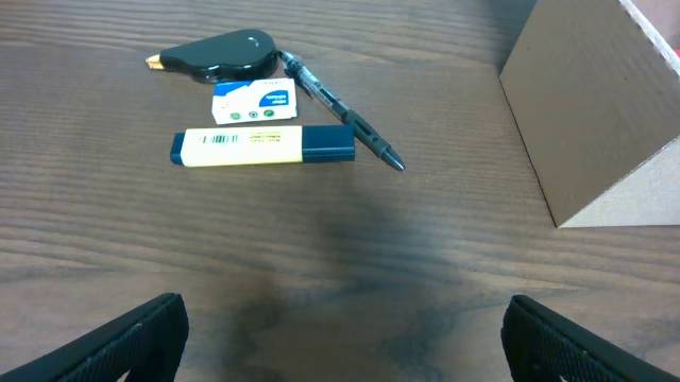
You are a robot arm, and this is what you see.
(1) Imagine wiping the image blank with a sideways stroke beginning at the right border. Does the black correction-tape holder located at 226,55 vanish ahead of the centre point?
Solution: No.
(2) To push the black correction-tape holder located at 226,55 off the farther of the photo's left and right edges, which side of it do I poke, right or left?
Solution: Left.
